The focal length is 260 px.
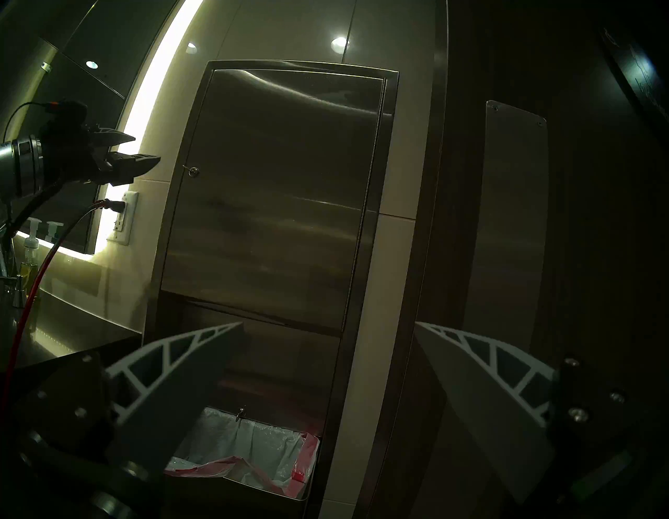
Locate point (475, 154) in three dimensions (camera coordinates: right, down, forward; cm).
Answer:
(24.7, -17.5, 40.3)

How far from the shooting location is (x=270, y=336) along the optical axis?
470 millimetres

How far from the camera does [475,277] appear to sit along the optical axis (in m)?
0.397

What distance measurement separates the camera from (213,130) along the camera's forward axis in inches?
20.13

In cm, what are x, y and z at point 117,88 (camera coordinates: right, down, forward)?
(-56.2, -44.6, 53.3)

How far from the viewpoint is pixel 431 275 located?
1.329 feet

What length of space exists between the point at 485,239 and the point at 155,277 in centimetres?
64.5

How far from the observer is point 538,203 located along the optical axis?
0.382 meters

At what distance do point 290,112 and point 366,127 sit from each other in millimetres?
152

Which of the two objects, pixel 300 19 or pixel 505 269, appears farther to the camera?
pixel 300 19

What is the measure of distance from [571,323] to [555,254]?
12.1cm

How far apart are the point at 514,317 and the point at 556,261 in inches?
4.68

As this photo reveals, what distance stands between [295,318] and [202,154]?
0.395 meters

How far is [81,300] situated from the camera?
55.3 centimetres

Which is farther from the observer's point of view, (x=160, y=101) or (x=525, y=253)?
(x=160, y=101)

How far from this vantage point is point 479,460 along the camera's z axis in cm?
38.4

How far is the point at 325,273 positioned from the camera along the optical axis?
443 millimetres

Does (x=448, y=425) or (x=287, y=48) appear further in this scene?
(x=287, y=48)

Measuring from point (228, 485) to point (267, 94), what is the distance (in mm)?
730

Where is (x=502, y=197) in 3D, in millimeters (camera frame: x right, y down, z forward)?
(288, -101, 395)

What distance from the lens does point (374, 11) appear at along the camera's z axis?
49.2 cm
